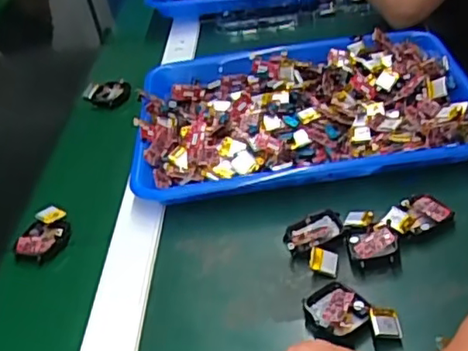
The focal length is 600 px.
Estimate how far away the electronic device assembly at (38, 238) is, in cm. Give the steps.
Edges: (58, 206), (17, 260)
Real size ≈ 5.9 cm
Apparent size = sqrt((58 - 17)^2 + (260 - 206)^2) = 68 px
Distance from the camera = focal length * real size / apparent size = 600 * 5.9 / 68 = 52.1 cm
